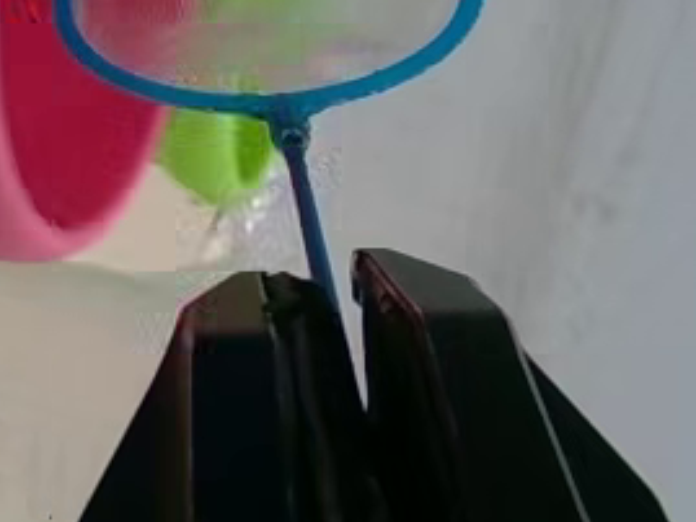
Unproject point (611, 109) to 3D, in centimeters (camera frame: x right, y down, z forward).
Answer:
(19.1, -11.1, 78.9)

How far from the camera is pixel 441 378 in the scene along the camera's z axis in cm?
6.8

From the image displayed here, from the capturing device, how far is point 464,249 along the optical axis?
83.2cm

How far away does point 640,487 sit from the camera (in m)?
0.069

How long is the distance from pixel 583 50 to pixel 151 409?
2.463 ft

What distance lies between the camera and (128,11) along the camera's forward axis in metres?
0.173

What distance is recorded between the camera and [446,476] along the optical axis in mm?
64

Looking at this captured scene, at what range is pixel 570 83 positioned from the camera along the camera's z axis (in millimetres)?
788

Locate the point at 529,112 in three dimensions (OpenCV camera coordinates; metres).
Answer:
(0.133, -0.111, 0.797)

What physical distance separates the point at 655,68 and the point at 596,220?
0.119m

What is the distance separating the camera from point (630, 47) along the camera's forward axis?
2.543 ft

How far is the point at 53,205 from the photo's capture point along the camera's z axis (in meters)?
0.195

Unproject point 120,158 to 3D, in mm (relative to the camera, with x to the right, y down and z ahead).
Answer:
(-48, -22, 213)

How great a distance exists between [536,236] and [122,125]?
2.086ft

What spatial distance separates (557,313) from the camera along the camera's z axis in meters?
0.838
